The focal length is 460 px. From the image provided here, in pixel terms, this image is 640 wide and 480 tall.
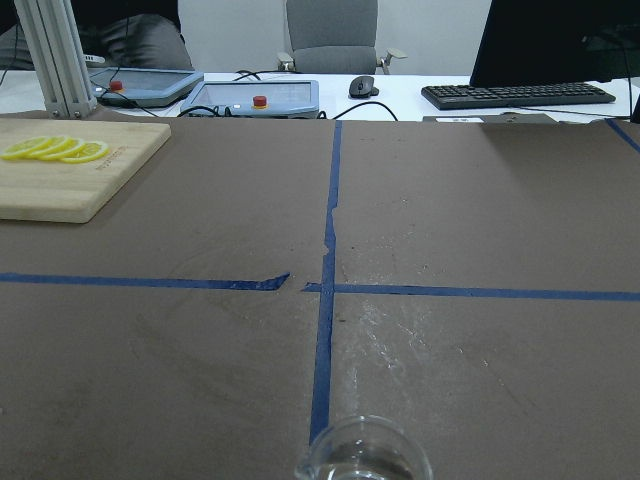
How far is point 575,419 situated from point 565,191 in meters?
0.312

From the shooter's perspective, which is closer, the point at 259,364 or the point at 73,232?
the point at 259,364

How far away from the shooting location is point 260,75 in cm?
127.3

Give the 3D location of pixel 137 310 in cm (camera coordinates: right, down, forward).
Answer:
(-13.8, 5.4, 34.7)

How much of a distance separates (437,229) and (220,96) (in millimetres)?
763

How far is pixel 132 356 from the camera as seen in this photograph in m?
0.309

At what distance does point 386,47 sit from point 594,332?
2.376 metres

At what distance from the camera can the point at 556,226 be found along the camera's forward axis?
0.451m

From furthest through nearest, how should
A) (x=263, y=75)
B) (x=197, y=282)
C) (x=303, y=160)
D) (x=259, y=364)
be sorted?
(x=263, y=75), (x=303, y=160), (x=197, y=282), (x=259, y=364)

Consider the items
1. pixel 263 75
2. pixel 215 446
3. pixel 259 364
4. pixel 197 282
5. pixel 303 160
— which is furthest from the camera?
pixel 263 75

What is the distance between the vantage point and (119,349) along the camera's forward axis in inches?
12.37

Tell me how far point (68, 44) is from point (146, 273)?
43.4 cm

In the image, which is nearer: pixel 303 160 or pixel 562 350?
pixel 562 350

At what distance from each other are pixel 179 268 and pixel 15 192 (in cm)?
21.7

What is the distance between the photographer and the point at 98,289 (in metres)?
0.367

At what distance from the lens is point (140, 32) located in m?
1.465

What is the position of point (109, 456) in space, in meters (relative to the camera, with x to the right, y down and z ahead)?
(-0.114, 0.118, 0.249)

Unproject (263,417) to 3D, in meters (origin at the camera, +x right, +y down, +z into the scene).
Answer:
(-0.034, 0.105, 0.271)

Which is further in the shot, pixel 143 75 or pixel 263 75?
pixel 263 75

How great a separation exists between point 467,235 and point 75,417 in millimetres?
345

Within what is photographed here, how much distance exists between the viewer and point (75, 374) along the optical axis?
0.296m

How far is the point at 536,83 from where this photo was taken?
0.752 m

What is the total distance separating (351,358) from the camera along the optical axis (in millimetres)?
309
